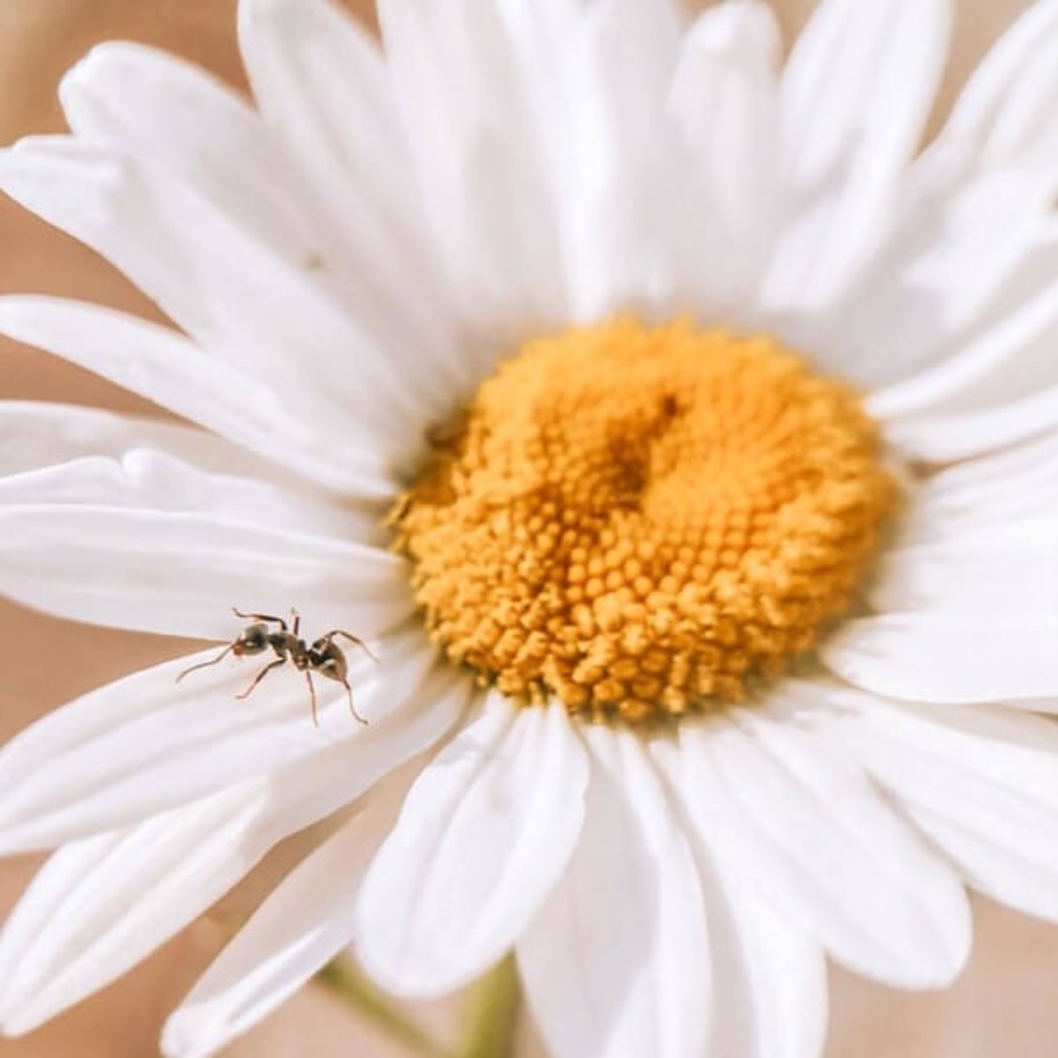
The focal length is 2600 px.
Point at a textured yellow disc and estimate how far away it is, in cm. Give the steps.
Pixel: (642, 519)
Opposite edges: (413, 575), (879, 462)
Span in the image = √((879 − 413)² + (575 − 462)²) = 480 px
Physical span ≈ 1.5 cm
Depth = focal length × physical span ÷ span in the image = 2600 × 1.5 ÷ 480 = 8.1 cm
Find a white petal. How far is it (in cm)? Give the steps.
Pixel: (263, 170)
Opposite edges: (101, 46), (450, 385)
Span in the image = √((450 − 101)² + (385 − 46)²) = 487 px
Physical span ≈ 1.5 cm
Depth = focal length × physical span ÷ span in the image = 2600 × 1.5 ÷ 487 = 8.0 cm
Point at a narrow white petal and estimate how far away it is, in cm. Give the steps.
Pixel: (824, 850)
Opposite edges: (683, 727), (958, 970)
Span in the image = √((958 − 683)² + (970 − 727)²) = 367 px
Physical span ≈ 1.0 cm
Depth = focal length × physical span ÷ span in the image = 2600 × 1.0 ÷ 367 = 7.1 cm
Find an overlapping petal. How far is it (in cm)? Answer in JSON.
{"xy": [475, 850], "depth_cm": 7.2}
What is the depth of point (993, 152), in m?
0.08
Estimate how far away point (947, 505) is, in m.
0.08
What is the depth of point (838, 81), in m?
0.08
